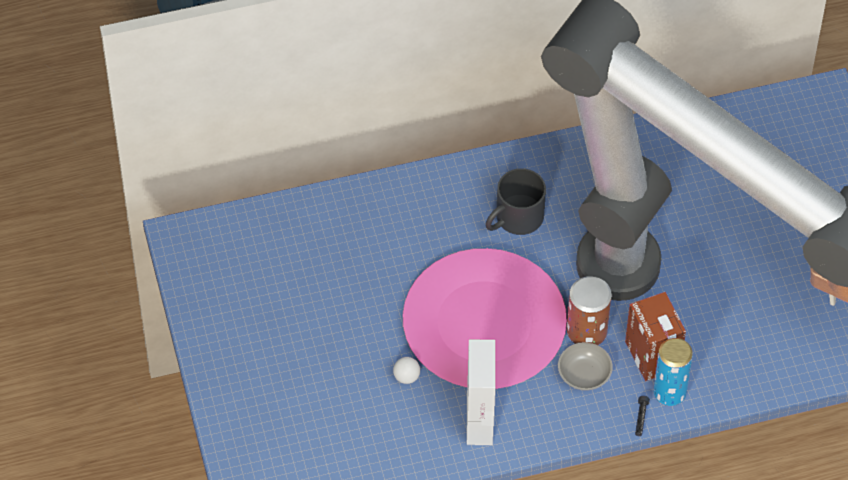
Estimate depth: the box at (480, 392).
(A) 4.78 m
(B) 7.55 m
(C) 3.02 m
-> A
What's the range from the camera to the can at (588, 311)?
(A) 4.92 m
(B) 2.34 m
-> A
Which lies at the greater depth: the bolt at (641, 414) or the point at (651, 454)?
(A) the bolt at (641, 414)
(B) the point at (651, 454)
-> B
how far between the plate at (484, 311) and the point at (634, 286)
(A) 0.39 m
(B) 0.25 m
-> B
